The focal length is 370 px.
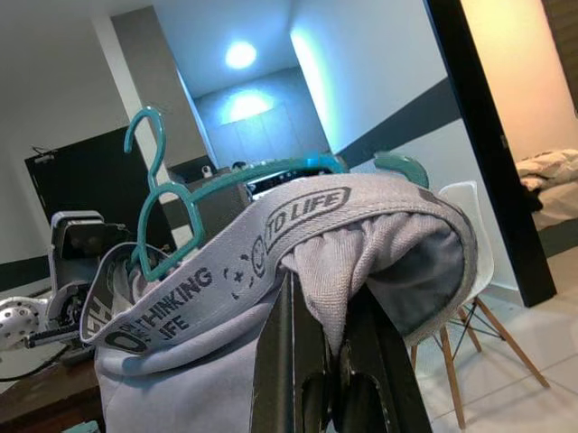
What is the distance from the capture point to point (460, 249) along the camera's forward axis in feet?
0.299

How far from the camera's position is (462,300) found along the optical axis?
3.96 inches

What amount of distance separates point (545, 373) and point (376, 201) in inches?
53.22

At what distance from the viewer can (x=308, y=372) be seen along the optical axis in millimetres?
66

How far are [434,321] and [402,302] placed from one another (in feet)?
0.036

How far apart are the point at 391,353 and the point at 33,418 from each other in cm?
109.8

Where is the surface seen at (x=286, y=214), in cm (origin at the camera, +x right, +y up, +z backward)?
(-0.1, 0.0, -10.0)

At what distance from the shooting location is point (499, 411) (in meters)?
1.049

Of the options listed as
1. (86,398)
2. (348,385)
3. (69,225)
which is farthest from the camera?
(86,398)

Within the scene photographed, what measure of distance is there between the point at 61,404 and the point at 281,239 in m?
1.031

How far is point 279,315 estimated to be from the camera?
0.075 metres

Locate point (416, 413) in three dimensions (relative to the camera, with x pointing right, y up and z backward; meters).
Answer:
(0.022, -0.035, -0.063)

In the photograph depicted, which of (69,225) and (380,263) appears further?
(69,225)

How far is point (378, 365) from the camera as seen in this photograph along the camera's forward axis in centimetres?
6.7

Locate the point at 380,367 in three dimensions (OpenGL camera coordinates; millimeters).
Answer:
(17, -29, -67)

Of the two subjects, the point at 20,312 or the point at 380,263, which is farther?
the point at 20,312

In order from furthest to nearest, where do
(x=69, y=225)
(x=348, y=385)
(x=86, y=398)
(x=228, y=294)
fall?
1. (x=86, y=398)
2. (x=69, y=225)
3. (x=228, y=294)
4. (x=348, y=385)

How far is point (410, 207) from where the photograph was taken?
84 mm

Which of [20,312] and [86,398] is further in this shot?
[86,398]

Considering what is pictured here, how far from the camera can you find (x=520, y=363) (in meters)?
1.162

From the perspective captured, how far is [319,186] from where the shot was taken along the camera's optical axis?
0.334 feet

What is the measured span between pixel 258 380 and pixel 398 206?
0.048 m
